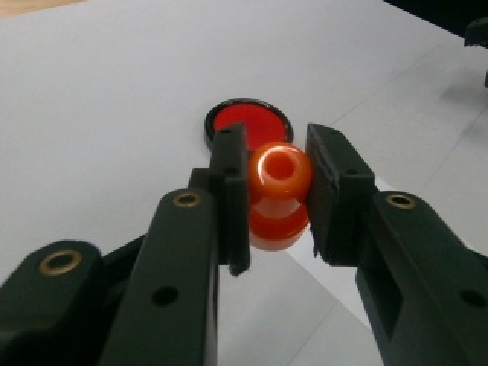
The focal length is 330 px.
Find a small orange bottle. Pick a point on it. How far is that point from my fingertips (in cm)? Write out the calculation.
Where the fingertips would meet: at (267, 168), depth ≈ 10.8 cm
Small orange bottle: at (278, 163), depth ≈ 10.6 cm
Ahead = object depth - fingertip depth = 10.6 - 10.8 = -0.2 cm
Right of the fingertips ≈ 0.3 cm
Down from the fingertips ≈ -0.1 cm
Distance = √(ahead² + right² + down²) = √((-0.2)² + 0.3² + (-0.1)²) = 0.4 cm
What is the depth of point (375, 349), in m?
0.176
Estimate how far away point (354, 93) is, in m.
0.329
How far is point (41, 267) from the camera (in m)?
0.058
